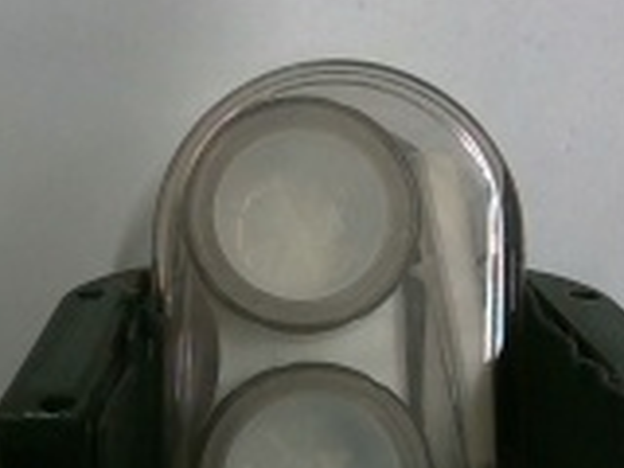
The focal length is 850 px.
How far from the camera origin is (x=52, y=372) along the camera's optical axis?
0.237 ft

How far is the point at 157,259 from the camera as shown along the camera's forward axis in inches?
3.48

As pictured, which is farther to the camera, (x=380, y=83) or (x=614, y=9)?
(x=614, y=9)

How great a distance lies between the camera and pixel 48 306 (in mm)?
111

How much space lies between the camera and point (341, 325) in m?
0.08

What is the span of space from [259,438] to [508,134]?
0.195ft

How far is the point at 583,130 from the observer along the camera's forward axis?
11.9 centimetres

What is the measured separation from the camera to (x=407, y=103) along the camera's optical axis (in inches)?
3.62

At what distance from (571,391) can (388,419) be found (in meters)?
0.02

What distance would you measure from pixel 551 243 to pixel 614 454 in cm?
4.9

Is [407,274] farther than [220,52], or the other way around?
[220,52]

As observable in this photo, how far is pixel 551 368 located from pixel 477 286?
1.1 centimetres

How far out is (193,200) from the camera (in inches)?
3.38

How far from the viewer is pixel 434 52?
0.12 metres

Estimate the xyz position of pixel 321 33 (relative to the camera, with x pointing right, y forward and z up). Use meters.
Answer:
(0.001, 0.120, 0.027)

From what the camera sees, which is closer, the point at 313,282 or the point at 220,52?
the point at 313,282

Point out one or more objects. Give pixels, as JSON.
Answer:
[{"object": "clear oval case", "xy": [333, 352]}]

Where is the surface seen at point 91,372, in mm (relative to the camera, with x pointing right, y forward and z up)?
(-19, 72, -12)
